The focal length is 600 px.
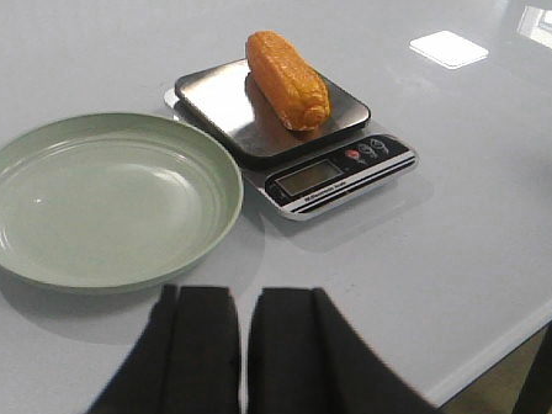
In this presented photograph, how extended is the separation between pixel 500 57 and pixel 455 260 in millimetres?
362

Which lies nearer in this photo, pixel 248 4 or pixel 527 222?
pixel 527 222

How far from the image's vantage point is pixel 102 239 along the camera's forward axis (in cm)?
42.7

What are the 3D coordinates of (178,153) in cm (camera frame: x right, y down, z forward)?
(-8.2, -4.5, 50.0)

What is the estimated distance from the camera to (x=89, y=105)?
0.572m

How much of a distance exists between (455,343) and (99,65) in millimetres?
447

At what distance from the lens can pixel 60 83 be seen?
0.596m

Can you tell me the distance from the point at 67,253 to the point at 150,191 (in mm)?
86

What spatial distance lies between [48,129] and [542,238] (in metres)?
0.405

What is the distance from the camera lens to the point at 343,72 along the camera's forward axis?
663mm

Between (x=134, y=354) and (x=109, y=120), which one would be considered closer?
(x=134, y=354)

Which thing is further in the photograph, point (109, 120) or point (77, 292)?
point (109, 120)

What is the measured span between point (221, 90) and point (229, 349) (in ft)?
1.510

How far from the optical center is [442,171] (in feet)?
1.779

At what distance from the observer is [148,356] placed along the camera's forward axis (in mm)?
90

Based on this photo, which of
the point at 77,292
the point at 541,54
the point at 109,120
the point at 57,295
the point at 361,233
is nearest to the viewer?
the point at 77,292

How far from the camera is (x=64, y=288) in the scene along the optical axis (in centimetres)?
36.5

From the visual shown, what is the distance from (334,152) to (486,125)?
19.2 cm

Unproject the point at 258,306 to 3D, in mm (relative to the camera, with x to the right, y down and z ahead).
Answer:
(-3, 18, 109)

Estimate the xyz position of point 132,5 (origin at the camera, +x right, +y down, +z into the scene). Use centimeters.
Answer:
(-18.1, -25.4, 74.8)

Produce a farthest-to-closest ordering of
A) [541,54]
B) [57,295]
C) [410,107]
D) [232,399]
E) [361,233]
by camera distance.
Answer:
1. [541,54]
2. [410,107]
3. [361,233]
4. [57,295]
5. [232,399]

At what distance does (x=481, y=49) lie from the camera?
0.733 meters

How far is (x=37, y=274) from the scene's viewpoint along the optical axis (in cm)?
39.2
